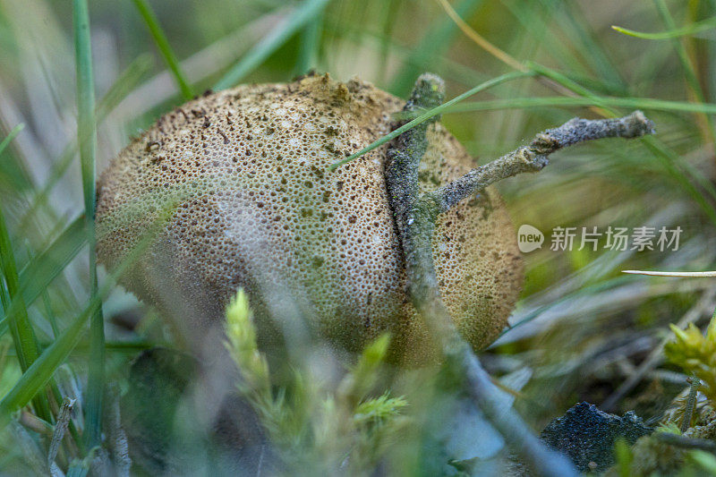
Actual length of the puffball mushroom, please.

0.045 m

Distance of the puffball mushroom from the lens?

0.093 m

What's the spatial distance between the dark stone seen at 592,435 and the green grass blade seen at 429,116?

0.037 m

